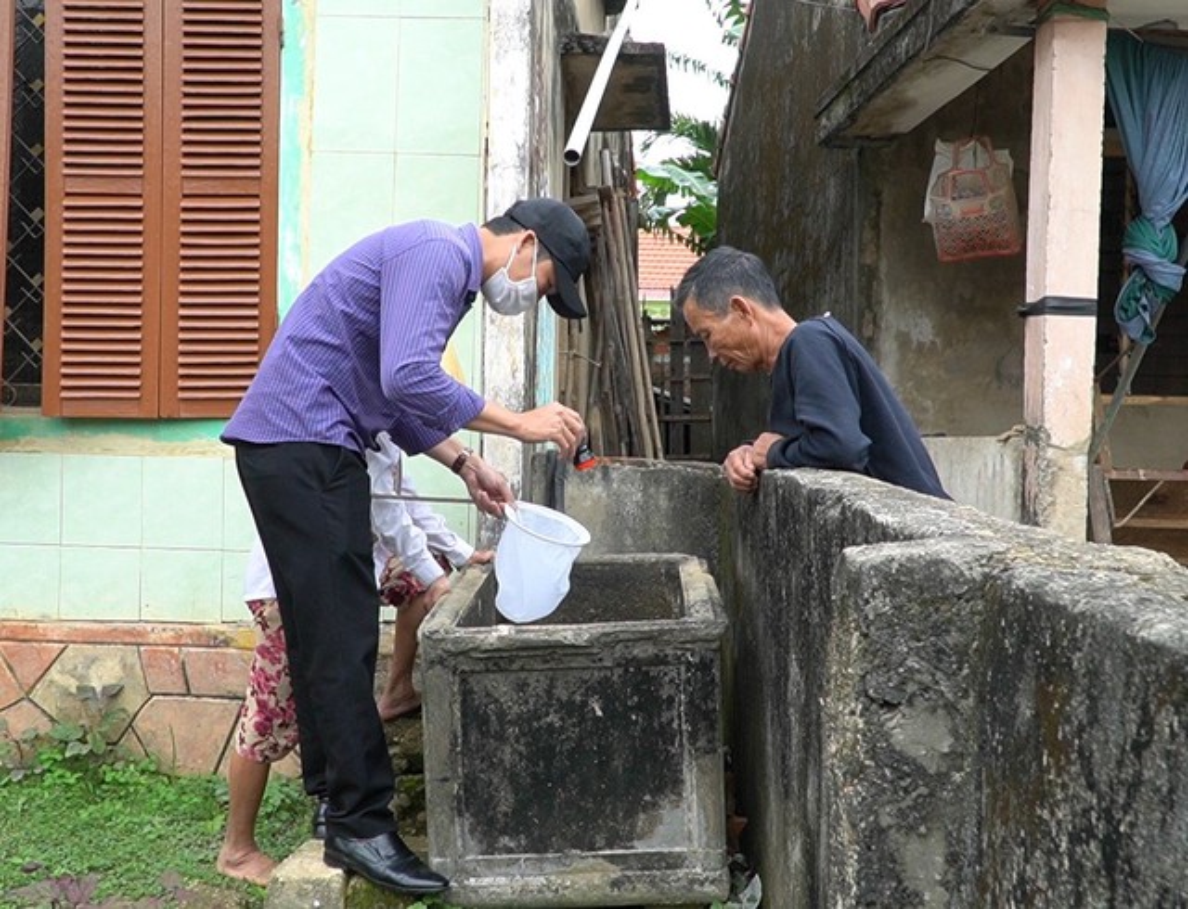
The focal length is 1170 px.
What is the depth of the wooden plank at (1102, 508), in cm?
579.3
